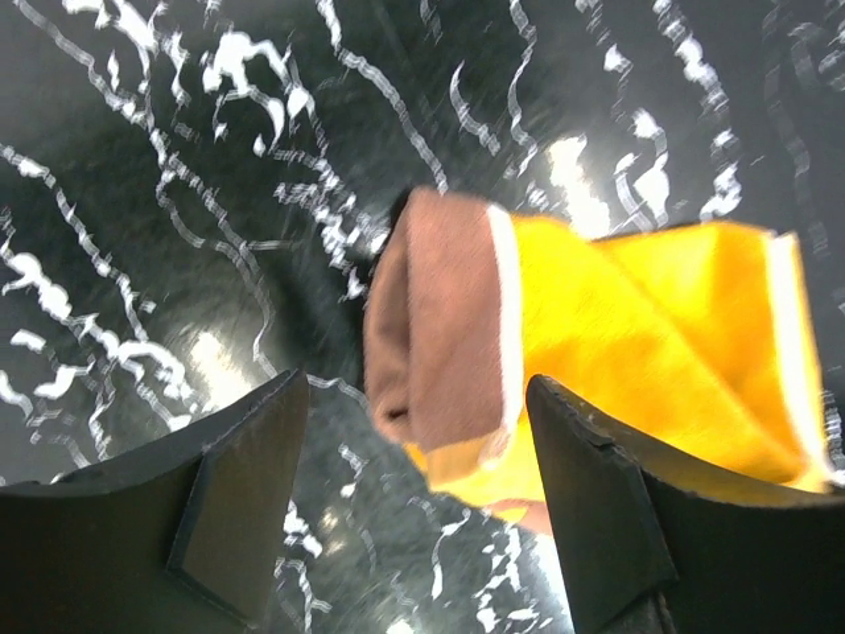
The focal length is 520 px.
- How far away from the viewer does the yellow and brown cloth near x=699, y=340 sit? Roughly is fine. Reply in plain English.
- The yellow and brown cloth near x=699, y=340 is at a depth of 25cm.
